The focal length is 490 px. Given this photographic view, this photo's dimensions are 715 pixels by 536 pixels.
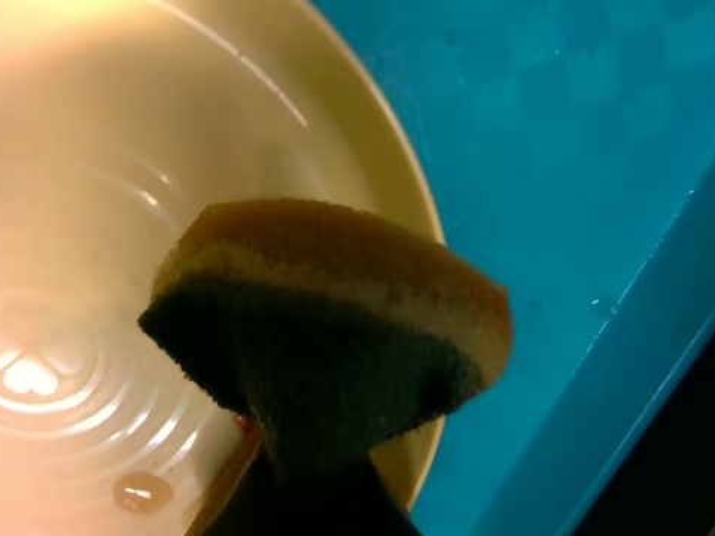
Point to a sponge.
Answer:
(335,328)

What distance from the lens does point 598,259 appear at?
132 millimetres

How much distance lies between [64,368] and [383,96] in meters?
0.096

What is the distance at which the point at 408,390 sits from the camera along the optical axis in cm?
7.5

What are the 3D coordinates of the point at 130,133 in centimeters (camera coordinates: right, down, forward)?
(-4.9, -2.9, 9.9)

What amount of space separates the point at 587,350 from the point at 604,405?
0.015m

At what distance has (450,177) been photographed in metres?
0.118

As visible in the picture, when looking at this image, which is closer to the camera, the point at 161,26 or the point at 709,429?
the point at 161,26

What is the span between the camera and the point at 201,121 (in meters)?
0.101

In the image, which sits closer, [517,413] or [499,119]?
[499,119]

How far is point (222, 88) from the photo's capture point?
0.101m

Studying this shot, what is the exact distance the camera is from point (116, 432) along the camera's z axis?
11.3cm

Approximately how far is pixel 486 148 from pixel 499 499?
0.329ft

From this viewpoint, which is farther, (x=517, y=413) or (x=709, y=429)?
(x=517, y=413)

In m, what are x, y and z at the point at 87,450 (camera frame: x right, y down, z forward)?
(-0.067, 0.045, 0.112)

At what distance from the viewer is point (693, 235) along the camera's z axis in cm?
13.2

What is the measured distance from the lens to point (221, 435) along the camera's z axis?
0.382ft

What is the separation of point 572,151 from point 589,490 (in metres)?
0.089
